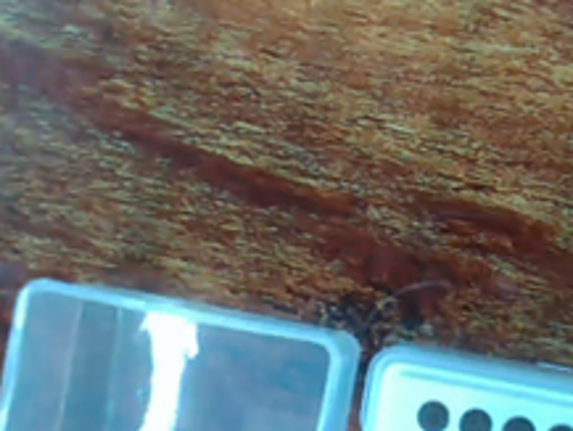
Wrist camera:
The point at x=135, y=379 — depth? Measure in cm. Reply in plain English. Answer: The point at x=135, y=379 has a depth from the camera of 35.3 centimeters.
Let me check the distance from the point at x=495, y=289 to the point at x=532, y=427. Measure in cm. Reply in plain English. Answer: Going straight from the point at x=495, y=289 to the point at x=532, y=427 covers 6.5 centimeters.
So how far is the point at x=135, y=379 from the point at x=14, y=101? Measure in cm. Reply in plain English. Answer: As the crow flies, the point at x=135, y=379 to the point at x=14, y=101 is 8.8 centimeters.
